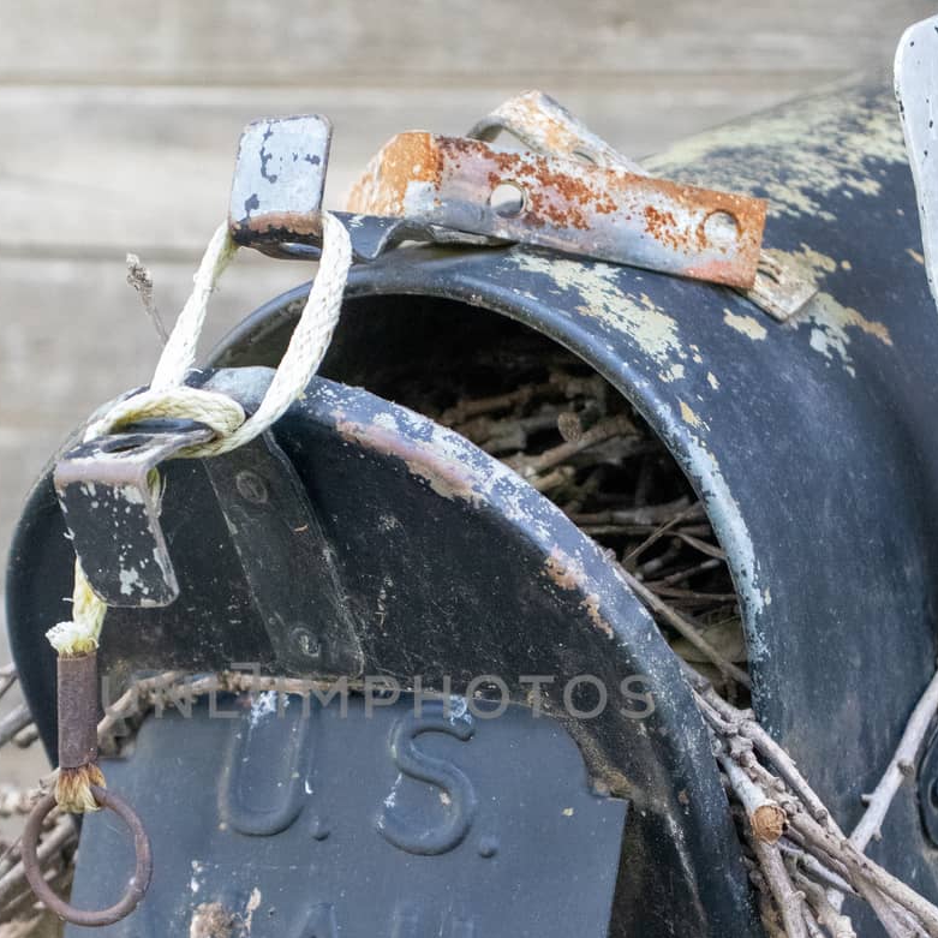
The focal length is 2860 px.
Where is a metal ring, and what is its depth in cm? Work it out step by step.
Position in the image: (65, 904)
Endpoints: (23, 837), (145, 889)
Span in the image = √((145 - 23)² + (889 - 837)²) = 133 px
True span ≈ 3.3 cm
Depth = focal length · true span / span in the image = 2860 · 3.3 / 133 = 71.0 cm
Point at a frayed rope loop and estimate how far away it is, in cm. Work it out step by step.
Position in the image: (215, 401)
Endpoints: (77, 805), (330, 210)
Span in the image = √((330 - 77)² + (805 - 210)²) = 647 px
True span ≈ 15.4 cm
Depth = focal length · true span / span in the image = 2860 · 15.4 / 647 = 68.1 cm
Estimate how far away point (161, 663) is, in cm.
76.2
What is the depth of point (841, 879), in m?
0.710
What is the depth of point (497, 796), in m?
0.716
